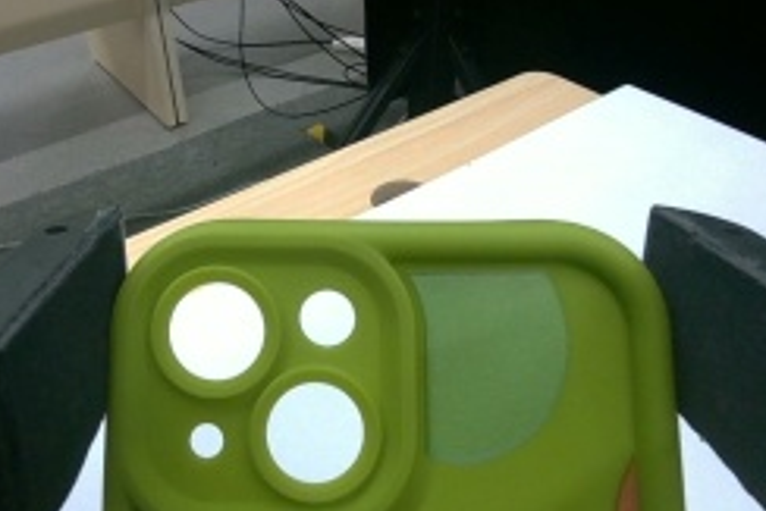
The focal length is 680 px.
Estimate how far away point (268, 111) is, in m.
1.849
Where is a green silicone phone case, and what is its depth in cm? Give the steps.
Position in the image: (450, 346)
Edges: (111, 396), (673, 396)
Apparent size = 673 - 111 = 562 px
Real size ~ 6.6 cm
Distance from the camera = focal length * real size / apparent size = 680 * 6.6 / 562 = 8.0 cm
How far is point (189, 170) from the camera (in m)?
1.653
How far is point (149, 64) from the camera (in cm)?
175.1
